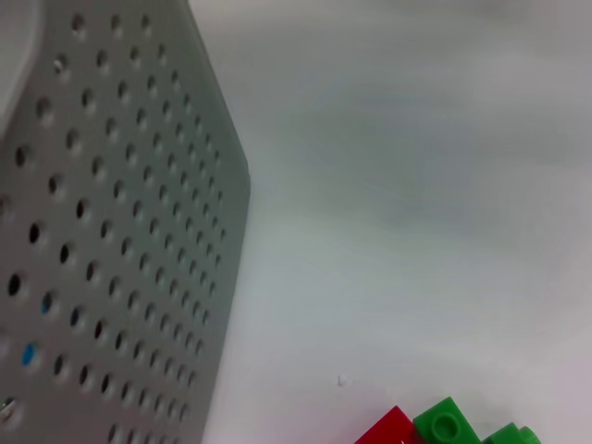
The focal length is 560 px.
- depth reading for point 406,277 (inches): 8.8
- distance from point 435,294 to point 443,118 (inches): 3.2
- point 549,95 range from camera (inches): 9.7
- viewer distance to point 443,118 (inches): 9.9
